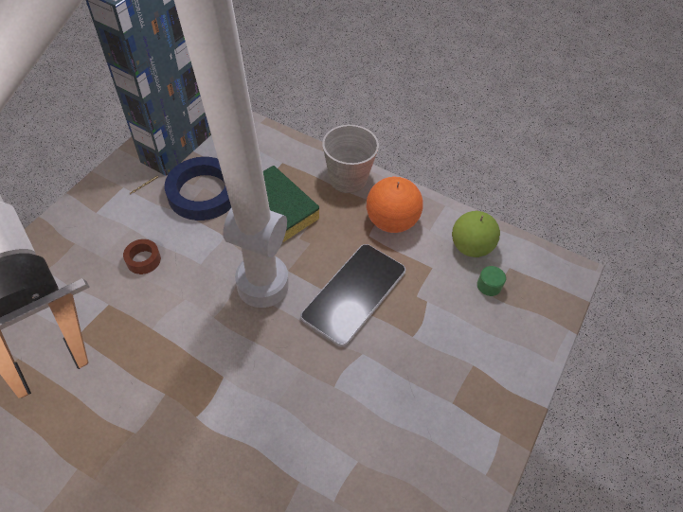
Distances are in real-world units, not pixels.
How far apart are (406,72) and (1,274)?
6.081 ft

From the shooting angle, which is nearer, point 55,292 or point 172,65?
point 55,292

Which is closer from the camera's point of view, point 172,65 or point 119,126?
point 172,65

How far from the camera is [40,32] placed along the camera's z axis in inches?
15.46

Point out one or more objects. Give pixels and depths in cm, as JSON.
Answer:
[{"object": "cup", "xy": [350, 150], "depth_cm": 94.6}, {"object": "phone", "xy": [352, 295], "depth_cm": 81.6}]

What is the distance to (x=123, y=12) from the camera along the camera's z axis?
716 mm

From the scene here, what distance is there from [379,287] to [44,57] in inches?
71.05

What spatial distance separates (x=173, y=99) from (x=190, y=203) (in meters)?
0.155

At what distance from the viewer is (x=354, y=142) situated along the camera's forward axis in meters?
0.934

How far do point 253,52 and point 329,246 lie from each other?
1460mm

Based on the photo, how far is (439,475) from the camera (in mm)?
688

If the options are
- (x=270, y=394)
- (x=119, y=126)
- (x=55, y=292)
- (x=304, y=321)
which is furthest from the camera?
(x=119, y=126)

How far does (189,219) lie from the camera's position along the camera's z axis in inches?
35.12

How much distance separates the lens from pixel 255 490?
2.194ft

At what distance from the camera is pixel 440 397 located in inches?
29.30

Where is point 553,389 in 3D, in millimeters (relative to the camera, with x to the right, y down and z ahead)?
(272, 171, 757)

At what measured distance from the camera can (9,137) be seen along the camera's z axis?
5.954 ft

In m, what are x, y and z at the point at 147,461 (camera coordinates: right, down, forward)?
(-0.228, 0.241, 0.682)
